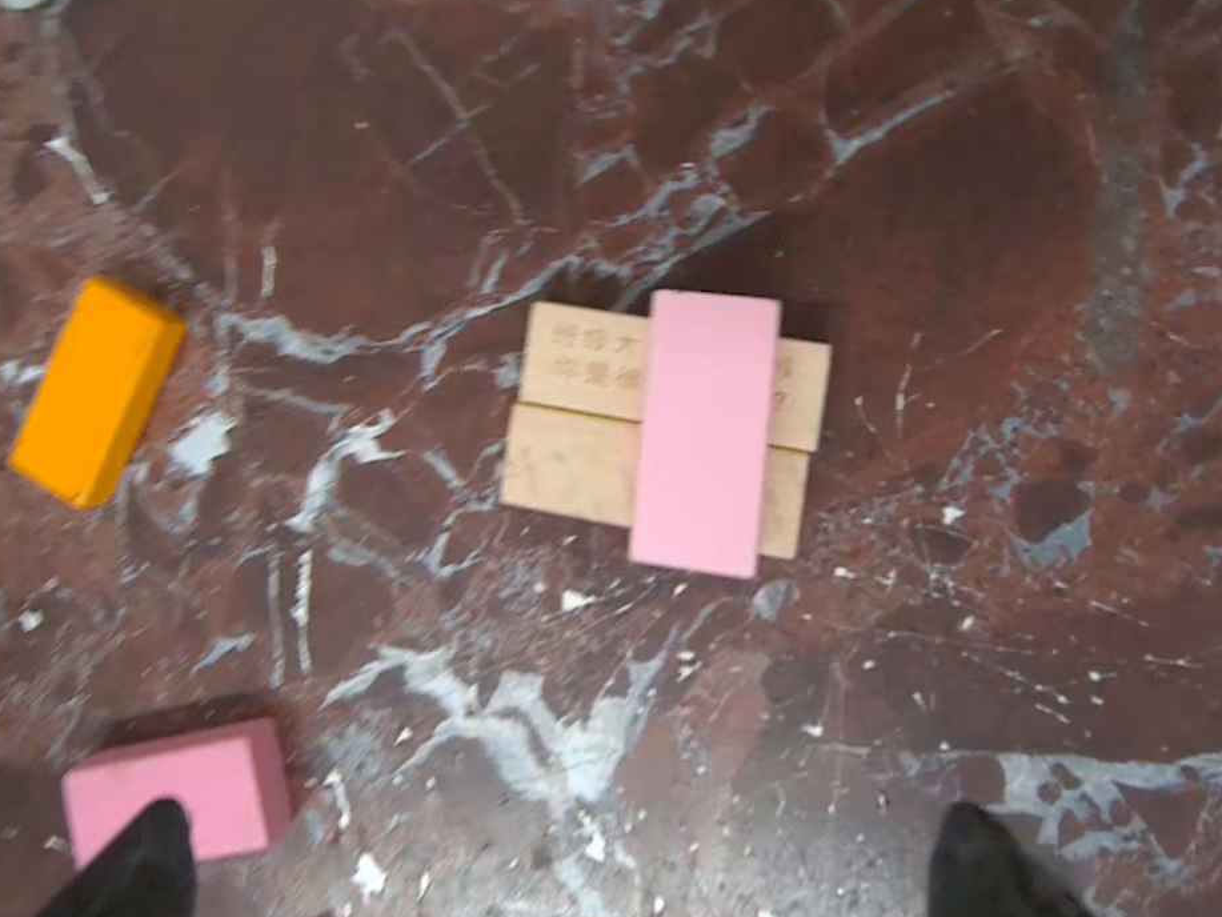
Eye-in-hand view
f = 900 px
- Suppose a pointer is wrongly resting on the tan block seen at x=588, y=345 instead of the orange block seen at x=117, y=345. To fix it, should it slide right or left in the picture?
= left
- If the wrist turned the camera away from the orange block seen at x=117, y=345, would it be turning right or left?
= right
